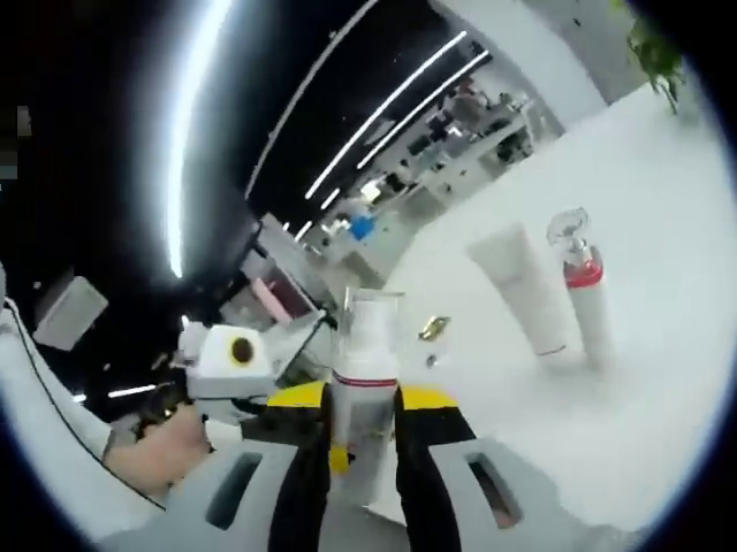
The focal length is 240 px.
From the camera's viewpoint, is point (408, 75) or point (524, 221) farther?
point (408, 75)

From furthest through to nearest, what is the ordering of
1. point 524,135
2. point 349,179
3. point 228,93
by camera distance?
point 349,179 → point 524,135 → point 228,93

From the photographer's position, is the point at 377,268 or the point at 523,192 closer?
the point at 523,192

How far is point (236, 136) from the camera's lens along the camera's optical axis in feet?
7.59

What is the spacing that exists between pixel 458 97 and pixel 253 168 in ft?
12.35

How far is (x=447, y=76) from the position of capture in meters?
3.17

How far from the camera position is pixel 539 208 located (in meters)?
0.49

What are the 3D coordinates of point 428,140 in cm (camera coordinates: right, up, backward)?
(126.1, 266.6, -410.2)

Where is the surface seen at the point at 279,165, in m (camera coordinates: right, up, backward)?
(-1.481, 1.968, -3.760)

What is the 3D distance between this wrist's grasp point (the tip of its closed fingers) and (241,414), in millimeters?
108

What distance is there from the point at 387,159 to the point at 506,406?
5.04 m

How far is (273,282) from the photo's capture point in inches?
31.66

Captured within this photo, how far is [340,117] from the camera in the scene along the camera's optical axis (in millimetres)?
3465

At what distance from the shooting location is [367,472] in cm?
9.3

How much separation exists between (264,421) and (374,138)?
5.08m

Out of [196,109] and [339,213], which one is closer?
[196,109]

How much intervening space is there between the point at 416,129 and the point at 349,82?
5.839ft

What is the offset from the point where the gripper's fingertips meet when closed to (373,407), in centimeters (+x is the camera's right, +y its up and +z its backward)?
(-0.7, 0.0, 3.4)

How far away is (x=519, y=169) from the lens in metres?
0.80

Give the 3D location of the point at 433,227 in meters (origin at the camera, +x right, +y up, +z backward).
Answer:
(0.338, 0.246, -1.138)

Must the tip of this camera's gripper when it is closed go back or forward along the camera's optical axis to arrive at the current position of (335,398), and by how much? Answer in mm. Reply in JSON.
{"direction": "back", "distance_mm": 31}

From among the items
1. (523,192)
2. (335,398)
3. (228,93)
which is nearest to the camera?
(335,398)

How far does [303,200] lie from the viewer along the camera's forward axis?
16.549 ft

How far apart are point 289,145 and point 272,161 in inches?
15.83

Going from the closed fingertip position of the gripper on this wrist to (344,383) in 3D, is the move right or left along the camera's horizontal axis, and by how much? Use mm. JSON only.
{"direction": "left", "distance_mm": 19}

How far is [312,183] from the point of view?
15.493ft

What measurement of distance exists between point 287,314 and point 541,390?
857mm
